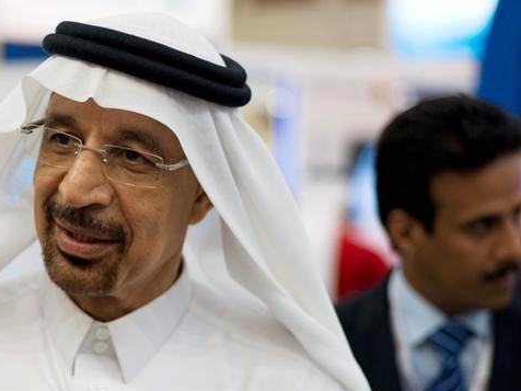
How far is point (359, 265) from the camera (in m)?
10.871
